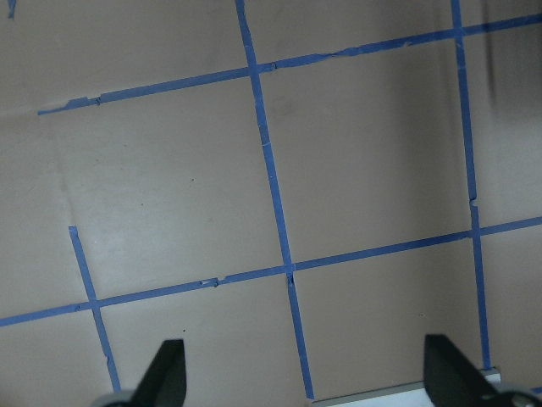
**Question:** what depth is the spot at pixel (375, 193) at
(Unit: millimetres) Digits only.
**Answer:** 477

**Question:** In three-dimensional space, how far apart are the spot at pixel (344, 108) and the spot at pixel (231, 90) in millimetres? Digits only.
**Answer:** 132

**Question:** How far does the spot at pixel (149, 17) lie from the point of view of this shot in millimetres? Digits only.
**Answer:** 432

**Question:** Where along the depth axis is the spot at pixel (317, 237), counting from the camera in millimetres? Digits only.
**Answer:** 484

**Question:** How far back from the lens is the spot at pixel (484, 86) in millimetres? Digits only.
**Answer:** 459

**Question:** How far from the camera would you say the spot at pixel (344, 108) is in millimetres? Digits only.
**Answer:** 458

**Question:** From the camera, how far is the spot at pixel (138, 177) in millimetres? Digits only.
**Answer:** 463

